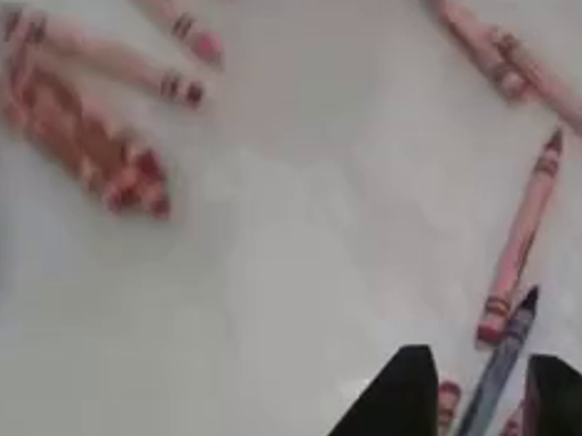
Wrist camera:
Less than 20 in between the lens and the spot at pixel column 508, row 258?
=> Yep.
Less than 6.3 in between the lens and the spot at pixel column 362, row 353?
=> Nope.
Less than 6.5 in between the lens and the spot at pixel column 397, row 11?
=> Nope.
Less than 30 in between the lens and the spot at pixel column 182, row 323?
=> Yep.
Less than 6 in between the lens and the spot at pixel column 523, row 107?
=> Nope.
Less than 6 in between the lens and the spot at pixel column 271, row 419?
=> Nope.
